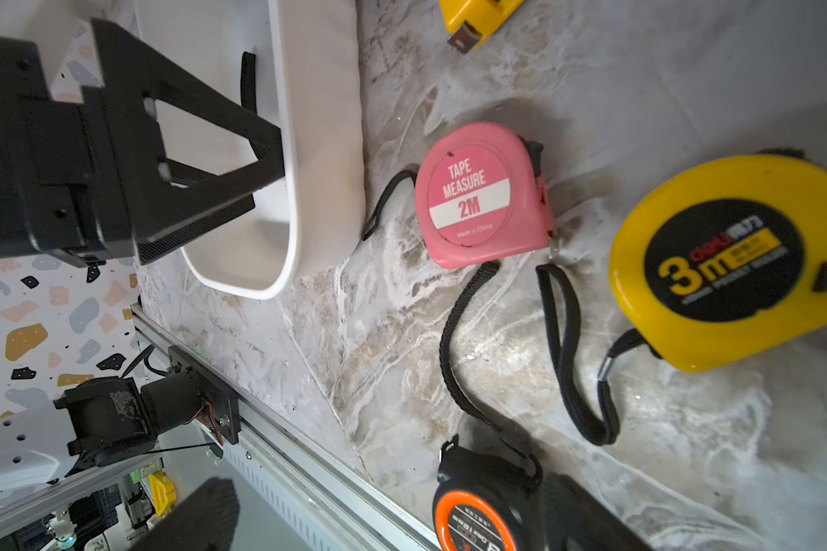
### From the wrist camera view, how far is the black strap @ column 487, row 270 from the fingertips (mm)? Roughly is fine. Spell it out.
one hundred nine millimetres

